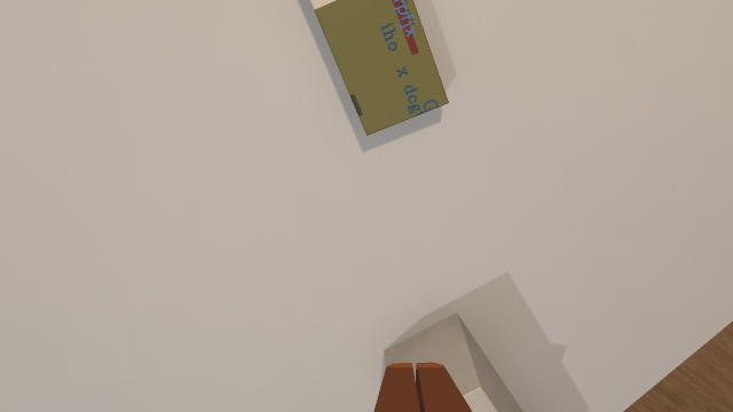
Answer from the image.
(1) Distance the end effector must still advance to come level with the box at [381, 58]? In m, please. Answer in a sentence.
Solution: The forward distance from the fingertips along the tool axis to the box at [381, 58] is 0.284 meters.
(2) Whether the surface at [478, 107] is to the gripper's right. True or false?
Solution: true
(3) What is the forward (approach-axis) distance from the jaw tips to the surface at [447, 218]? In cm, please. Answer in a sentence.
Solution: The forward offset of the surface at [447, 218] from the gripper's fingertips along the tool axis is 30.8 centimeters.
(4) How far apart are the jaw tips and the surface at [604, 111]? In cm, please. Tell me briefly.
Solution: The surface at [604, 111] lies roughly 35.3 centimeters from the fingertips.
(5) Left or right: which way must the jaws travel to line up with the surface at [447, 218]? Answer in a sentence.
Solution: In the photo, the surface at [447, 218] is found to the right of the gripper.
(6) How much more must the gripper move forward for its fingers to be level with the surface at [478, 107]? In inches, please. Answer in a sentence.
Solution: The gripper's remaining advance to be level with the surface at [478, 107] is 12.2 inches.
